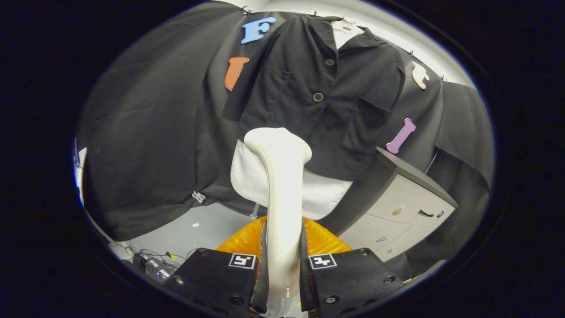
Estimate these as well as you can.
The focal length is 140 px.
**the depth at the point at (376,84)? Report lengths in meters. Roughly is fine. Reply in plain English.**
The scene depth at the point at (376,84) is 0.26 m.

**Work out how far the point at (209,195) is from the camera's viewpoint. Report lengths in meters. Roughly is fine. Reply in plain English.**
The distance between the lens and the point at (209,195) is 1.15 m.

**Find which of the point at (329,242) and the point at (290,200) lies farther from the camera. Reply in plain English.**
As for the point at (329,242) and the point at (290,200), the farther away is the point at (290,200).

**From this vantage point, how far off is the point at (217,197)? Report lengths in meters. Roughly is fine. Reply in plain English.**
From the viewpoint of this photo, the point at (217,197) is 1.16 m away.

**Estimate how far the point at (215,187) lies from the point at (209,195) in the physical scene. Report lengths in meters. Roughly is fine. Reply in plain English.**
The point at (209,195) and the point at (215,187) are 0.14 m apart.

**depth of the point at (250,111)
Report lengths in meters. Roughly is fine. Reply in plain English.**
The point at (250,111) is at a depth of 0.32 m.

